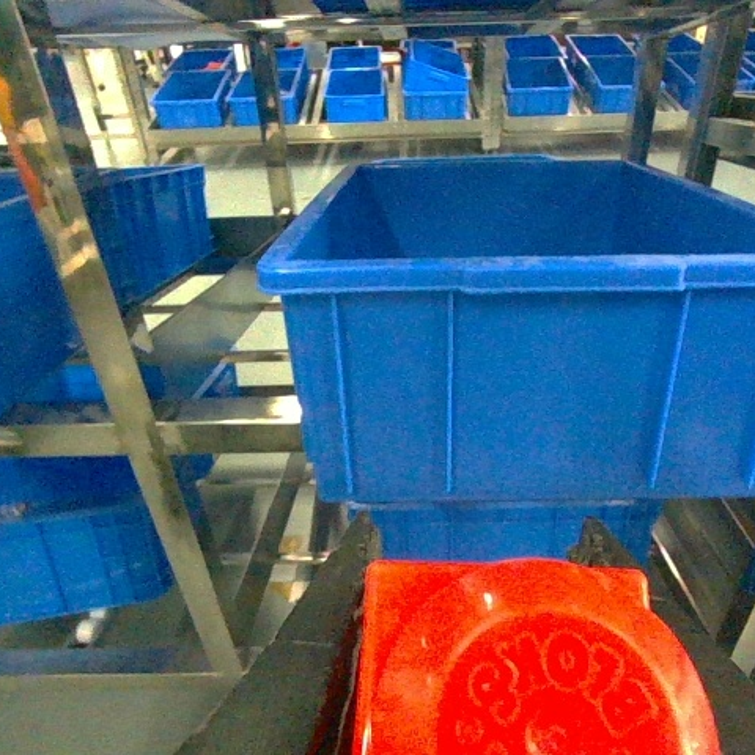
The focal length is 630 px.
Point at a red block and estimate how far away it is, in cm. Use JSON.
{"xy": [530, 661], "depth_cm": 6.0}
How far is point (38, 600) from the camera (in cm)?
88.0
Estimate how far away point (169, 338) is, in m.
0.636
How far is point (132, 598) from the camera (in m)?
0.909
